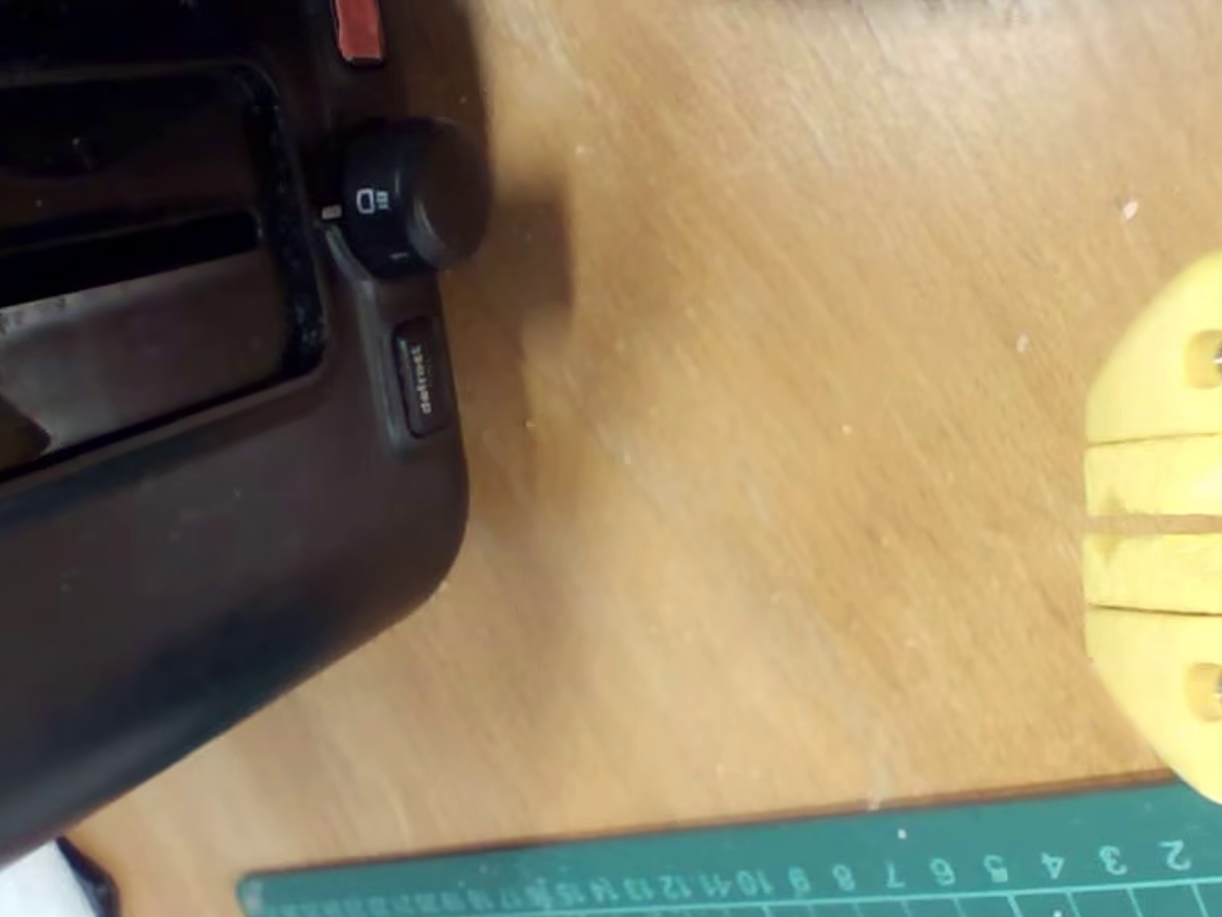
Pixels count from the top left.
Let's figure out how wide the black knob is.
1) 9 millimeters
2) 80 millimeters
3) 18 millimeters
4) 38 millimeters
-> 4) 38 millimeters
